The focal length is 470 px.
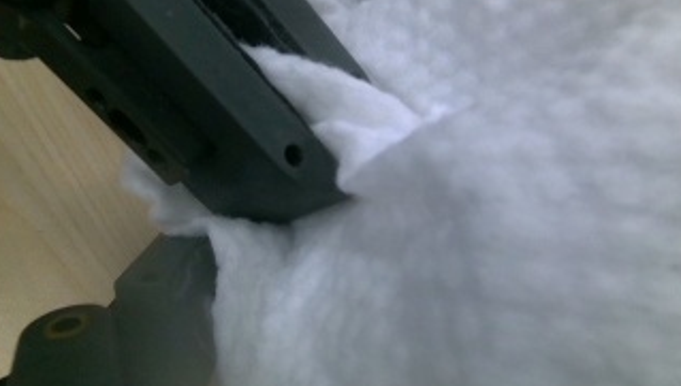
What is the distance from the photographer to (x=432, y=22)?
6.6cm

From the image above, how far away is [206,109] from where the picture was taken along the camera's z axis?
0.172ft

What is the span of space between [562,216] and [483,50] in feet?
0.095

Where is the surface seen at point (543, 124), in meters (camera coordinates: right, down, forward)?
(0.022, -0.007, 0.049)

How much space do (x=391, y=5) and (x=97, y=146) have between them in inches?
3.73

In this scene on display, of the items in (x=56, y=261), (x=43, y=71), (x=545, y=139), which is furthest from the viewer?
(x=43, y=71)

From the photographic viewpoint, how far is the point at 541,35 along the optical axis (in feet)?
0.182

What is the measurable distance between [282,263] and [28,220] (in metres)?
0.086

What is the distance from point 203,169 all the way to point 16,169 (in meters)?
0.094

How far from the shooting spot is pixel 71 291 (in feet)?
0.351

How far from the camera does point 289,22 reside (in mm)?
60

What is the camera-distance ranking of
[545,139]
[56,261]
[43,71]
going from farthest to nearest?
[43,71] → [56,261] → [545,139]

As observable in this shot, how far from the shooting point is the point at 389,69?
0.070m

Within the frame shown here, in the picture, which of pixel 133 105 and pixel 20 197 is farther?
pixel 20 197

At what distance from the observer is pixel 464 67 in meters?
0.062

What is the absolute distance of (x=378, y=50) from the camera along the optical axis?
72 millimetres

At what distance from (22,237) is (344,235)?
95mm

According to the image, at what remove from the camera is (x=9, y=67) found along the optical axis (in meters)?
0.145

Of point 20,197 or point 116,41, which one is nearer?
point 116,41

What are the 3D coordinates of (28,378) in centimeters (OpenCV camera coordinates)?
(-3.6, 2.1, 5.4)

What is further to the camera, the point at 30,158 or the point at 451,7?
the point at 30,158

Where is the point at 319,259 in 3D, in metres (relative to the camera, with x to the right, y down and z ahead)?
(-0.003, 0.009, 0.063)
